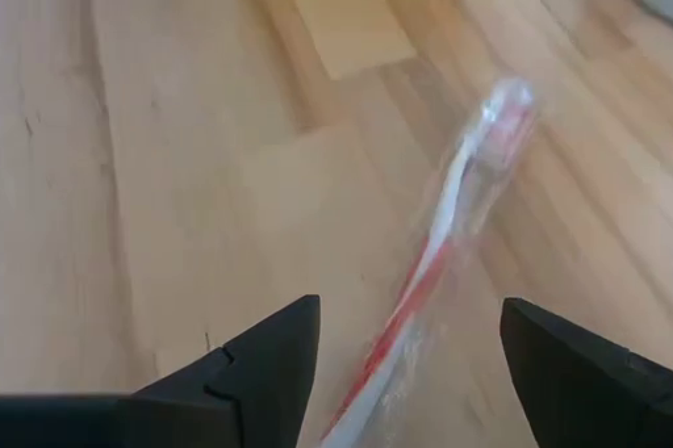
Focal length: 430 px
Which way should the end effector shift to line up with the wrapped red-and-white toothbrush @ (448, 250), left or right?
Measured against the claw, the wrapped red-and-white toothbrush @ (448, 250) lies right.
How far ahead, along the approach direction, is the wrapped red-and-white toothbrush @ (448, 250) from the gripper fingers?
The axial distance from the jaws to the wrapped red-and-white toothbrush @ (448, 250) is 4.1 centimeters.
